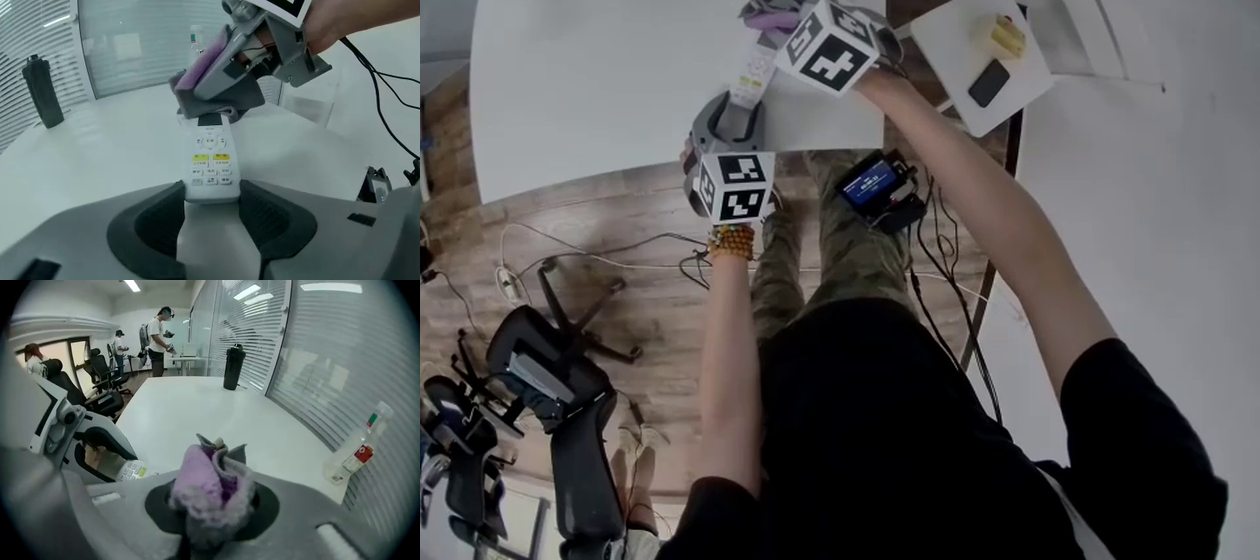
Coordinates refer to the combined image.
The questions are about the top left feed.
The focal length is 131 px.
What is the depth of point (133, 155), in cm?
15.2
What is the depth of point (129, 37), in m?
0.397
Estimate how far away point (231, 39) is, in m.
0.131
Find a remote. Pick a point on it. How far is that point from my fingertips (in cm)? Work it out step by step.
Where the fingertips would meet: pixel (219, 182), depth ≈ 11.0 cm
Remote: pixel (210, 157), depth ≈ 10.9 cm
Forward = object depth - fingertip depth = 10.9 - 11.0 = -0.1 cm
Right of the fingertips ≈ -0.8 cm
Down from the fingertips ≈ -2.3 cm
Distance = √(forward² + right² + down²) = √((-0.1)² + (-0.8)² + (-2.3)²) = 2.4 cm
